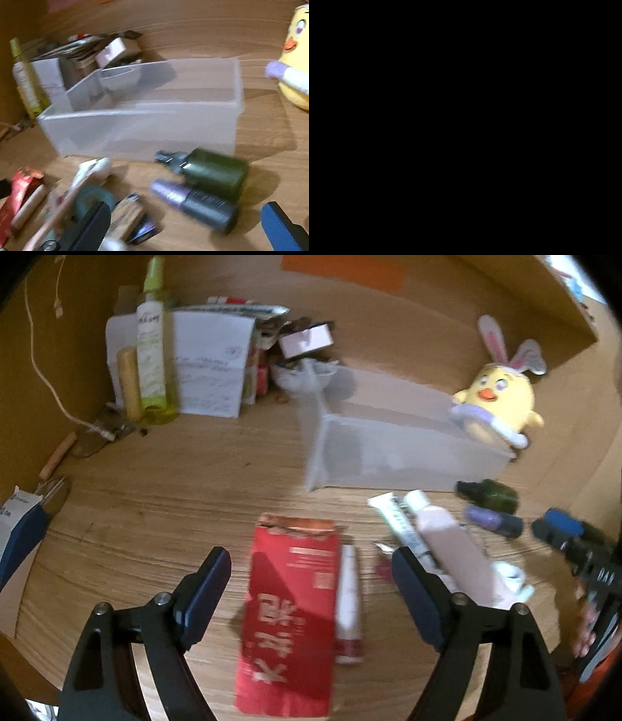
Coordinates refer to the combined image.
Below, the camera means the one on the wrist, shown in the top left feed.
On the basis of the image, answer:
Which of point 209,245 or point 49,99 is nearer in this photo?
point 209,245

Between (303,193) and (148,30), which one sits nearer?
(303,193)

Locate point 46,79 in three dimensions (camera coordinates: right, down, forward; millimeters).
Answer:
(-246, -109, 401)

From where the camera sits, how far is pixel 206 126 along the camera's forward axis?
0.180 metres

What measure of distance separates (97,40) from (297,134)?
0.419m

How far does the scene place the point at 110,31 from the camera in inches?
17.50

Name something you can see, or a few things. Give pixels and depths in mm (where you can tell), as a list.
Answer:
- dark green bottle [214,172]: 161 mm
- clear bin [149,104]
- purple-capped bottle [198,205]: 148 mm

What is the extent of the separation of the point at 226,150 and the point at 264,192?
57 mm

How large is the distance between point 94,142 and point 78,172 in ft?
0.142

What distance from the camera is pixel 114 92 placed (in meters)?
0.386

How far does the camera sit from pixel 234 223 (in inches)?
5.69

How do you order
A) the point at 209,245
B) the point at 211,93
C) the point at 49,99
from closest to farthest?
the point at 209,245, the point at 211,93, the point at 49,99

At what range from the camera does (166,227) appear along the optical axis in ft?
0.530

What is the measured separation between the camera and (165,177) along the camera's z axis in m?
0.214

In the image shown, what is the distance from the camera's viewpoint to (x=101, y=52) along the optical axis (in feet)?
1.325

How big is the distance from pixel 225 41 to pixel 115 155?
0.301 meters

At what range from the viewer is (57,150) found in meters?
0.287

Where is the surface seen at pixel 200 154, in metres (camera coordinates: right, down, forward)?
(0.042, 0.027, 0.178)
